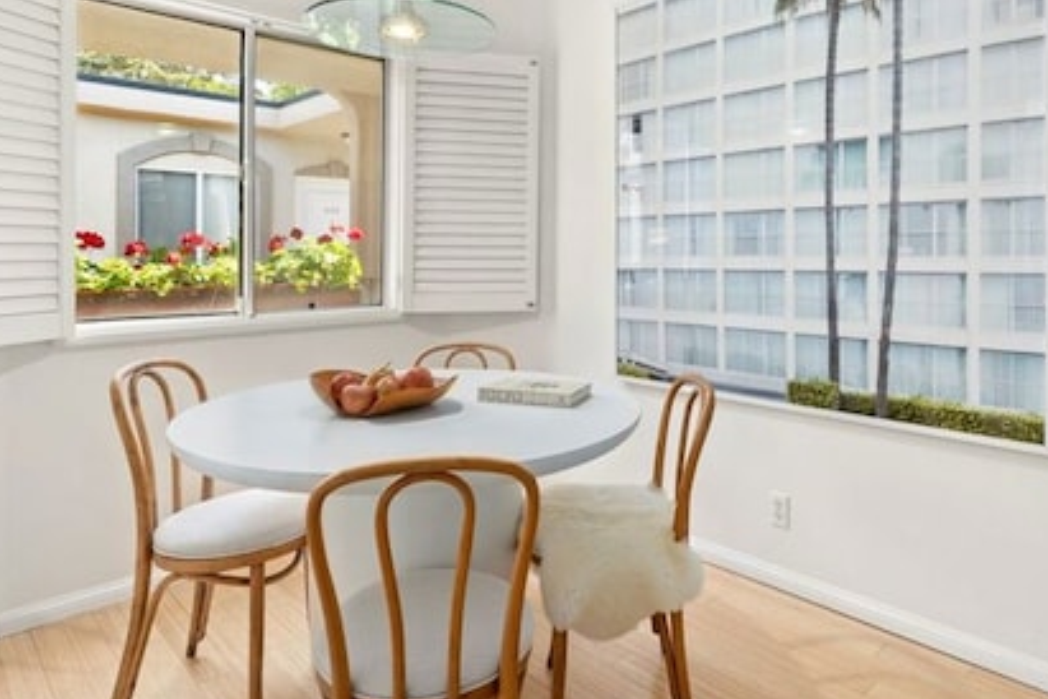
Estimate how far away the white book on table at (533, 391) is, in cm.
210.4
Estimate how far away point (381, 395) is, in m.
1.919
